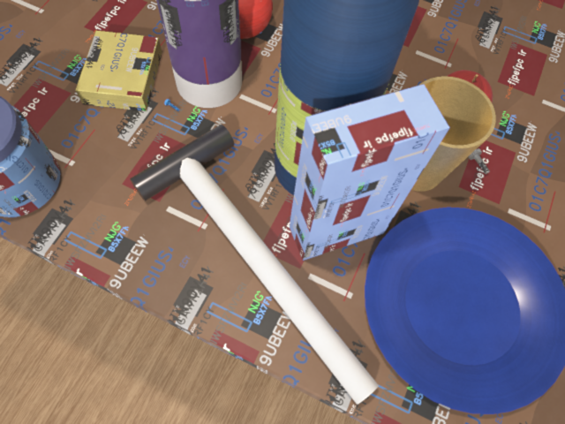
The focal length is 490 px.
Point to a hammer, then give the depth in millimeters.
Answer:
(254,253), 456 millimeters

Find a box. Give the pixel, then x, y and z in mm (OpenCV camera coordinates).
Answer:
(361, 167), at (54, -30, 331)

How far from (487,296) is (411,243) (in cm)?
8.7

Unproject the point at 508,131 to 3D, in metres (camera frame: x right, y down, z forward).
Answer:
(0.258, -0.092, 0.557)

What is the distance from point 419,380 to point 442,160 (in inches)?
7.73

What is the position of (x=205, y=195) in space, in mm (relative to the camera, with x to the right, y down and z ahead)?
(-76, -16, 479)

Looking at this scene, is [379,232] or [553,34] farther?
[553,34]

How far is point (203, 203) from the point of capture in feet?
1.582

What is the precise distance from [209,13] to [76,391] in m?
1.093

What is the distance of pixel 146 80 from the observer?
0.533 metres

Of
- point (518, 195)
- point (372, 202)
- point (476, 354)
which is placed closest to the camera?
point (372, 202)

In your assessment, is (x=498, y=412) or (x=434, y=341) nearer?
(x=498, y=412)

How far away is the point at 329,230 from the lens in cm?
42.6

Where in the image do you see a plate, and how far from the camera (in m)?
(467,310), 0.464 m

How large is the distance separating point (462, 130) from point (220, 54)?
0.251 metres

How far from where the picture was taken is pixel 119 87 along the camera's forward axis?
0.526 metres

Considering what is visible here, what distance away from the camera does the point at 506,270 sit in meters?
0.481

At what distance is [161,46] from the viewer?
1.920 ft

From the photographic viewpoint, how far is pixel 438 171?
469mm

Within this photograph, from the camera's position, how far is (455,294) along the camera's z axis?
1.542 ft
